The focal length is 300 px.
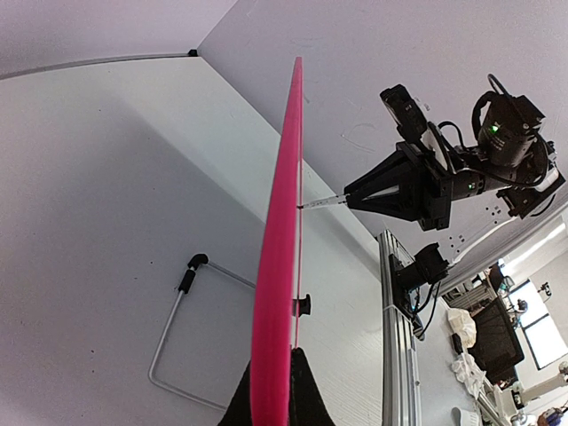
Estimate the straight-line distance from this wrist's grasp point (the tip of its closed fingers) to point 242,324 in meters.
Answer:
0.238

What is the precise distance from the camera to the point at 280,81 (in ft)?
2.358

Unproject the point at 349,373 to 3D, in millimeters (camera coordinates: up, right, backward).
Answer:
(-240, 108, -388)

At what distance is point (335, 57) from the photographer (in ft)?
2.159

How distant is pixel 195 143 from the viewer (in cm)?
46.1

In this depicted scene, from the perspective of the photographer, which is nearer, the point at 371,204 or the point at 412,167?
the point at 412,167

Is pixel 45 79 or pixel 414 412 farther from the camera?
pixel 414 412

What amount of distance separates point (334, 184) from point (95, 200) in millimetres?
630

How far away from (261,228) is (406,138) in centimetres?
25.3

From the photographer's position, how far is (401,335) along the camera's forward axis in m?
0.550

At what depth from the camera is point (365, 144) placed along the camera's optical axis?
0.732 m

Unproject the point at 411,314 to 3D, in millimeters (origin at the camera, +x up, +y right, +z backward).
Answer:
(-246, 316, -624)

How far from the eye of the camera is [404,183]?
0.952 ft

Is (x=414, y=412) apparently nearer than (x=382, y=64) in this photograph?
Yes

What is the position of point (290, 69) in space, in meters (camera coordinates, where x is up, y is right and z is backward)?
(0.346, 0.039, -0.701)

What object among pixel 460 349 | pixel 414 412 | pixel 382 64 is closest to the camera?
pixel 414 412

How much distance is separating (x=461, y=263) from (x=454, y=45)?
0.574 metres

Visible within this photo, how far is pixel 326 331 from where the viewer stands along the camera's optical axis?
41.1 cm

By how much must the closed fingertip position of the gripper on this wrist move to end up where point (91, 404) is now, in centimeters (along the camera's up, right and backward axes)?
(-9.1, -13.5, -6.8)

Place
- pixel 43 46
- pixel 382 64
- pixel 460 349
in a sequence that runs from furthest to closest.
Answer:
pixel 460 349 > pixel 382 64 > pixel 43 46

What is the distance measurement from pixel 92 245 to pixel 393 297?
0.599m

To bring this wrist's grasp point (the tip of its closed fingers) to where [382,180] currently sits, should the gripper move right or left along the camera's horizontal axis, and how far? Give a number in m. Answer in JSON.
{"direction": "right", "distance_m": 0.109}

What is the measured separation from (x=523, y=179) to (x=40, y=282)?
1.590 feet

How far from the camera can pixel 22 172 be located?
21.9cm

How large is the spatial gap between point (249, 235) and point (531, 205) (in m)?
0.382

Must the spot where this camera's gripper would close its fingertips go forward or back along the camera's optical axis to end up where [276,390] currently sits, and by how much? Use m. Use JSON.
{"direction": "back", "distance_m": 0.038}

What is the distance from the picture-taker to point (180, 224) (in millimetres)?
341
